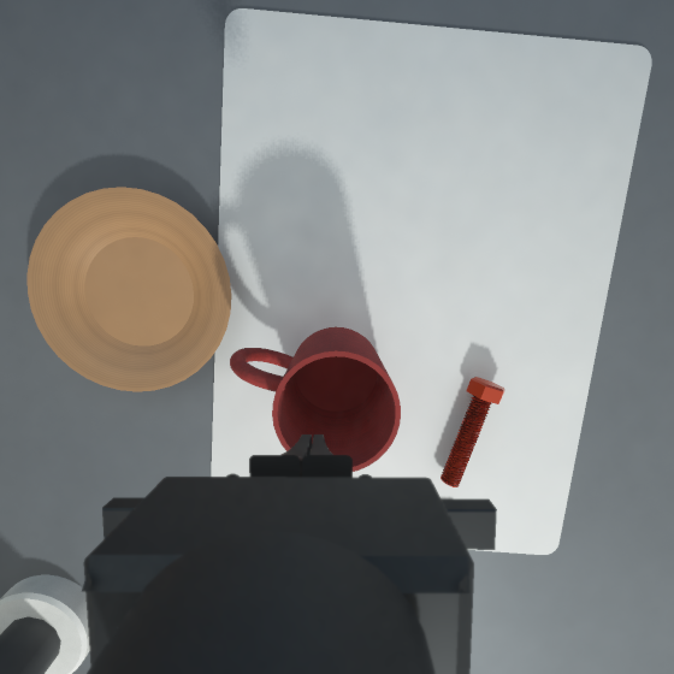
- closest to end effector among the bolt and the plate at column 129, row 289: bolt
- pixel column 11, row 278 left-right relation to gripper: left
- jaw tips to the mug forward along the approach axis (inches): 6.1
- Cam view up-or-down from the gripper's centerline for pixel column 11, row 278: up
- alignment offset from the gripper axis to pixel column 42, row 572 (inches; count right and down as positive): (-9.9, +7.2)
